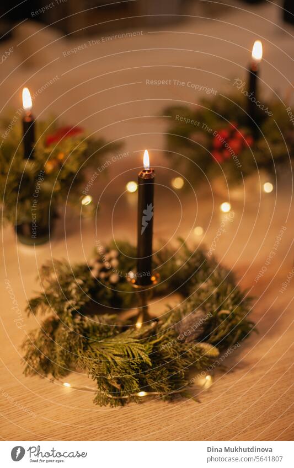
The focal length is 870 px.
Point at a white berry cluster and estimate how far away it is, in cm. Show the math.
Location: (105, 265)
Opposite edges: (100, 247), (109, 282)
Size in the image = √((109 − 100)² + (282 − 247)²) = 36 px
Real size ≈ 5.0 cm
Distance from the camera = focal length × real size ÷ size in the image = 870 × 5.0 ÷ 36 = 120.8 cm
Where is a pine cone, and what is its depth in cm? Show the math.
Location: (191, 326)
Opposite edges: (178, 339), (204, 312)
Size in the image = √((204 − 178)² + (339 − 312)²) = 37 px
Real size ≈ 4.8 cm
Distance from the camera = focal length × real size ÷ size in the image = 870 × 4.8 ÷ 37 = 112.9 cm
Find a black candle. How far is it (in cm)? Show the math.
Location: (145, 223)
Opposite edges: (144, 285), (146, 149)
Size in the image = √((146 − 144)² + (285 − 149)²) = 136 px
Real size ≈ 17.3 cm
Distance from the camera = focal length × real size ÷ size in the image = 870 × 17.3 ÷ 136 = 110.7 cm
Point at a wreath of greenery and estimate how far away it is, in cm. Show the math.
Location: (120, 338)
Opposite edges: (27, 337), (249, 308)
Size in the image = √((249 − 27)² + (337 − 308)²) = 224 px
Real size ≈ 29.3 cm
Distance from the camera = focal length × real size ÷ size in the image = 870 × 29.3 ÷ 224 = 113.8 cm
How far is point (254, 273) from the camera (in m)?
1.281
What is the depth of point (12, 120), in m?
1.366
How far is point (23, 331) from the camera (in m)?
1.180
